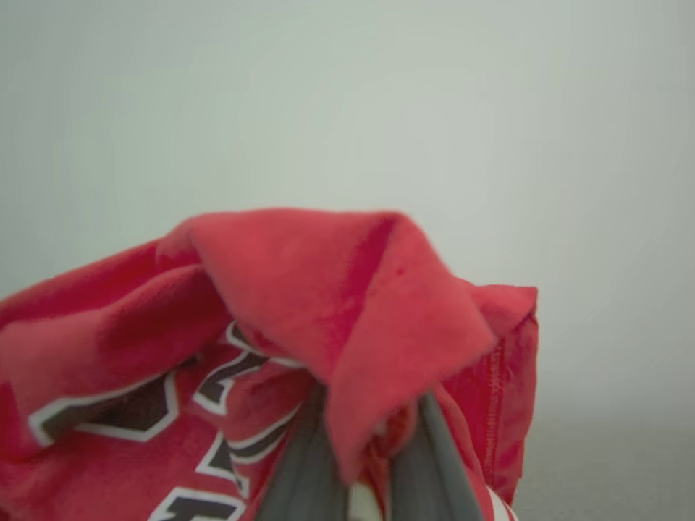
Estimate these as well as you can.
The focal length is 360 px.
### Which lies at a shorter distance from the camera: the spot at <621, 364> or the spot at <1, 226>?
The spot at <621, 364>.

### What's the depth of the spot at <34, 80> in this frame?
Around 73.5 centimeters.

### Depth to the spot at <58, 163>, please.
Around 75.9 centimeters.

